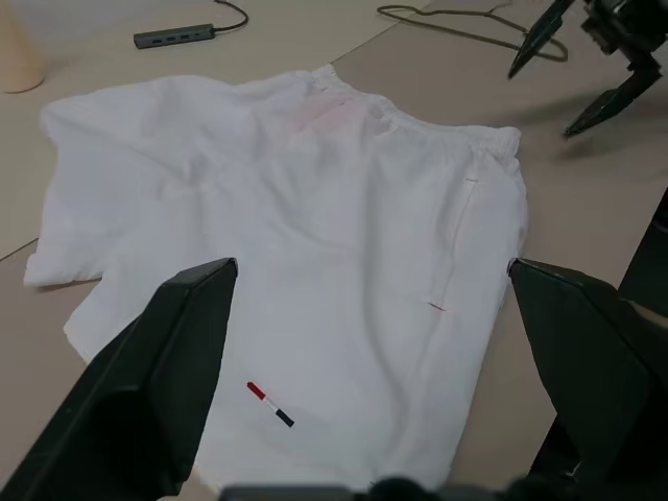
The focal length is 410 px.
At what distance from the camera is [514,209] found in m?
0.323

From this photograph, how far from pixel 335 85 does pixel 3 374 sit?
416 millimetres

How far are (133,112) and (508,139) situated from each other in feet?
1.251

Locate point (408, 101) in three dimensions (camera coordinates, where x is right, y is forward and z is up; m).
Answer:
(0.084, 0.471, 0.171)

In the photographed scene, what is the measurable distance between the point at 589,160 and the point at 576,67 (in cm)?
18.6

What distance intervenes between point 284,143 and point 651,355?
14.90 inches

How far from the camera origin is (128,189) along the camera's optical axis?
0.374m

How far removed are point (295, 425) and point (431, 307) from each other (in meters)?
0.114

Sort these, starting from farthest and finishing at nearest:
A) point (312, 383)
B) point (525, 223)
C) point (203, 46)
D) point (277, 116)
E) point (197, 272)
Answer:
1. point (203, 46)
2. point (277, 116)
3. point (525, 223)
4. point (312, 383)
5. point (197, 272)

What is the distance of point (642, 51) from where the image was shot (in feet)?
1.093

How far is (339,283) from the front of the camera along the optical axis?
292 mm

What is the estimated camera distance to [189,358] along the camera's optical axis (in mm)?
72

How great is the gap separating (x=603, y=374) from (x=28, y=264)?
400mm

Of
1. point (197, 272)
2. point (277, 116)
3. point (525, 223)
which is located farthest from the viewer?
point (277, 116)

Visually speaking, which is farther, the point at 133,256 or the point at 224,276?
the point at 133,256

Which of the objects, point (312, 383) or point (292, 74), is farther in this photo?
point (292, 74)

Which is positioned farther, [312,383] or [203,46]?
[203,46]

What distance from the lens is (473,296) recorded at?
0.910ft

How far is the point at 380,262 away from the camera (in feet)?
0.988

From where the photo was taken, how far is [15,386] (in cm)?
27.3

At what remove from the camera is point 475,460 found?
224 millimetres

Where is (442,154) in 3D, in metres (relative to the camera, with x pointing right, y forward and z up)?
(0.098, 0.376, 0.088)

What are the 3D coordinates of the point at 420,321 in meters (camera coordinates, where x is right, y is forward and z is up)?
(0.056, 0.269, -0.046)
